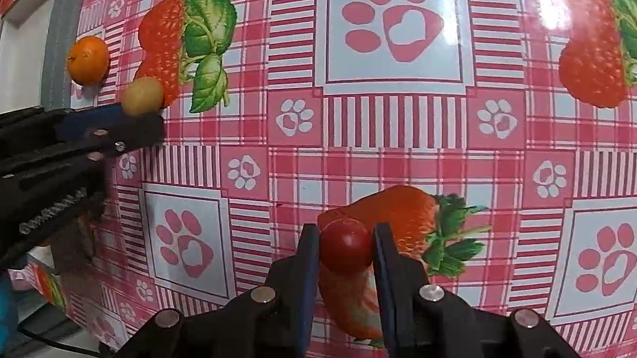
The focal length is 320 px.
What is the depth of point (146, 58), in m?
0.195
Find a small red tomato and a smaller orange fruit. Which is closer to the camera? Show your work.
Small red tomato: pixel (345, 245), depth ≈ 10.9 cm
Smaller orange fruit: pixel (87, 63), depth ≈ 17.4 cm
Compare the depths: 10.9 < 17.4
Answer: small red tomato
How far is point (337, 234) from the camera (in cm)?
11.1
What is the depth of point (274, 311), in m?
0.072
